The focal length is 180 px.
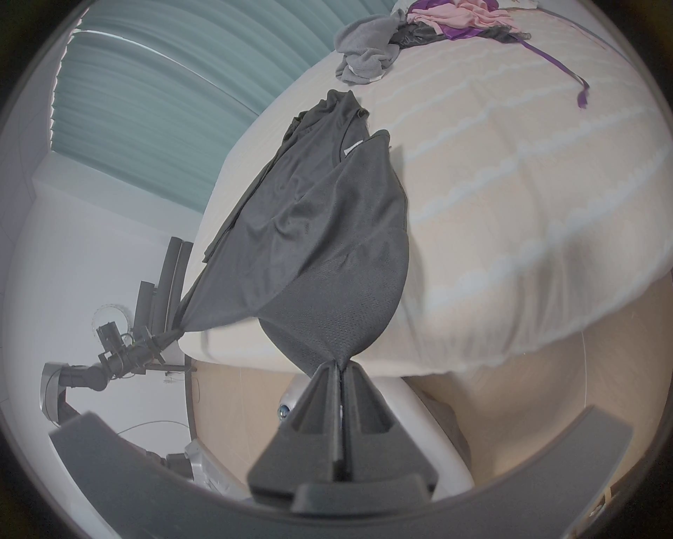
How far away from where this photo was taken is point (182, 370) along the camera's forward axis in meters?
1.55

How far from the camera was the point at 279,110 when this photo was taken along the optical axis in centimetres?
63.5

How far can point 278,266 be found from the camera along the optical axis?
0.791ft

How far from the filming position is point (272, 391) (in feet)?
2.67

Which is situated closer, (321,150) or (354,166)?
(354,166)

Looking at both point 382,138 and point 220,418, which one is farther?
point 220,418

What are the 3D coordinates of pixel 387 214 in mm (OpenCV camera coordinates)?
(48, -51, 162)

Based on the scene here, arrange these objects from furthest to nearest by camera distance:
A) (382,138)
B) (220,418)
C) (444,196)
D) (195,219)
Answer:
(195,219)
(220,418)
(382,138)
(444,196)

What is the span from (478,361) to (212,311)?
0.46 metres

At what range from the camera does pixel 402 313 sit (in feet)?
0.48

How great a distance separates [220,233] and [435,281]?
555mm

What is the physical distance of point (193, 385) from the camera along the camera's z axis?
160.2 centimetres

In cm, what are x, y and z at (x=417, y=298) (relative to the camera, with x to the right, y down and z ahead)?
(6.7, 2.4, 14.1)

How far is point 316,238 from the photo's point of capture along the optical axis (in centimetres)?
19.5

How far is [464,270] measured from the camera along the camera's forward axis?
0.12 m

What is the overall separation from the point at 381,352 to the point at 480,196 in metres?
0.16

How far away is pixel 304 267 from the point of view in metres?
0.20

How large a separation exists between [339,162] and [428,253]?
0.18m

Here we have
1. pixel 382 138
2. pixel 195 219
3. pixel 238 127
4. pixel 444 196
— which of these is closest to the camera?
pixel 444 196

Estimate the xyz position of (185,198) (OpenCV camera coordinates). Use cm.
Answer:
(-200.8, -94.4, 188.9)

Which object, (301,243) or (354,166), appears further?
(301,243)

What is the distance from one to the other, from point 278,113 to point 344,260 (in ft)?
2.81

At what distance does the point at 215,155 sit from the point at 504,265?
2.27 m
